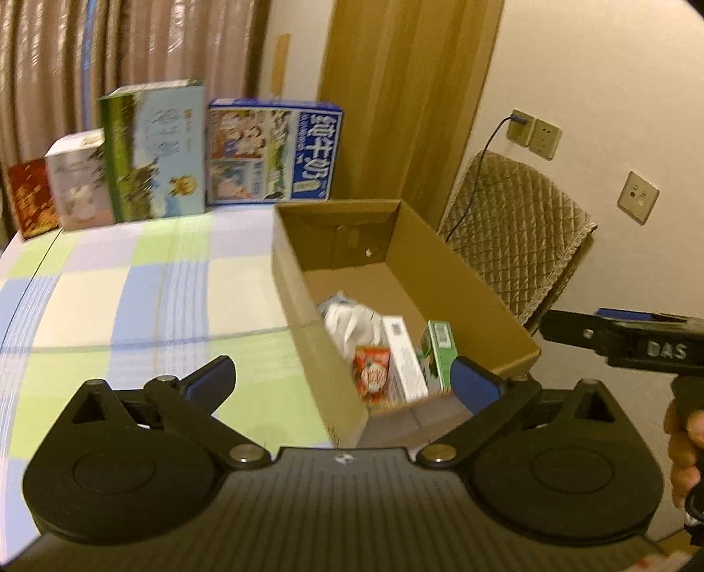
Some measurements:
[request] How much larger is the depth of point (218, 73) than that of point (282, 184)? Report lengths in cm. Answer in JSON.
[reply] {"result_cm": 49.5}
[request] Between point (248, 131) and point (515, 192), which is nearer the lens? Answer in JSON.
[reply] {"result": "point (248, 131)"}
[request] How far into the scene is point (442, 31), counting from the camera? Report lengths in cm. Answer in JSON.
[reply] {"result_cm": 65.4}
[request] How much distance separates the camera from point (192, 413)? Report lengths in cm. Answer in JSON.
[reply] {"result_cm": 7.3}
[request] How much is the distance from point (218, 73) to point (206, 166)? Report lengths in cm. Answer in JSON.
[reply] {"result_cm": 96.4}
